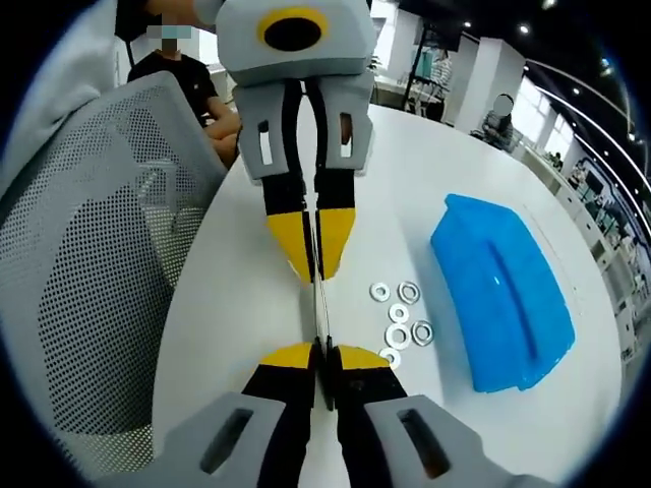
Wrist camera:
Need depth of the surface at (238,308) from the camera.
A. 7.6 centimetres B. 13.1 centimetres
B.

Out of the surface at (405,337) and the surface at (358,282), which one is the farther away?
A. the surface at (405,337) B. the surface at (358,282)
B.

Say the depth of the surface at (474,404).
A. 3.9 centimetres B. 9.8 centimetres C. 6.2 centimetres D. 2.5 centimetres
B.

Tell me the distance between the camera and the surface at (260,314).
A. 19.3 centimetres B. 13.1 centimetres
B.

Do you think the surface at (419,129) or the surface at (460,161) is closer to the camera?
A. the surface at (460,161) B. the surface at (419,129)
A.

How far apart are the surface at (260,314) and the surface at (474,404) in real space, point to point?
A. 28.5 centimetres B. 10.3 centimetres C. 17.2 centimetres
C.

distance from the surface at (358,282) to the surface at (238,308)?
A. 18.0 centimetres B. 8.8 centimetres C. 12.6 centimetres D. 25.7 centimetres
B.

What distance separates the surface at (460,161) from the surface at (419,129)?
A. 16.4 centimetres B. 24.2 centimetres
A.

